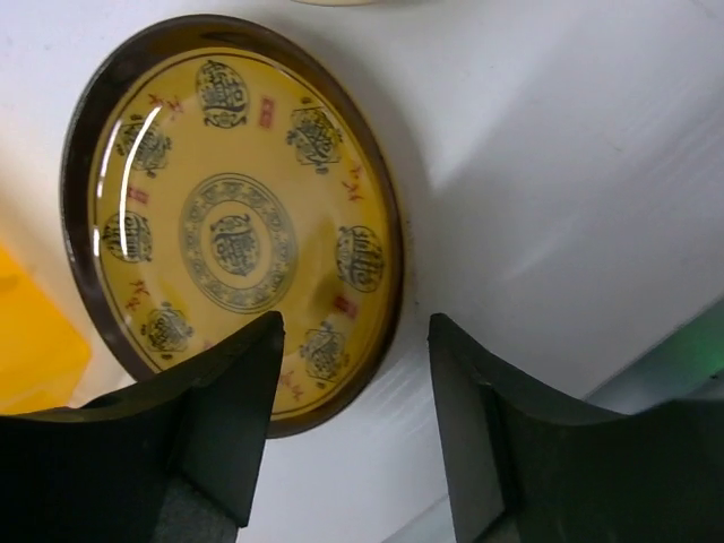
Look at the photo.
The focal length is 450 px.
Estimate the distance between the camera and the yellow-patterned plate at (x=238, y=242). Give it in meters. Close to 0.171 meters.
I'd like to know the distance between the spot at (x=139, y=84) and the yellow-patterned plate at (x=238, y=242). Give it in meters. 0.069 meters or so.
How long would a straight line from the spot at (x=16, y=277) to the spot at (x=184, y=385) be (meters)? Roughly 0.199 meters.
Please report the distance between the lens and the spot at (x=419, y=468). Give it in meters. I'd say 0.166 meters.
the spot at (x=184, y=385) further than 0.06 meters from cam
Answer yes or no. Yes.
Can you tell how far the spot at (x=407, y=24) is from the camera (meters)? That's 0.133 meters.
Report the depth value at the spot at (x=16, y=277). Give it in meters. About 0.222 meters from the camera.
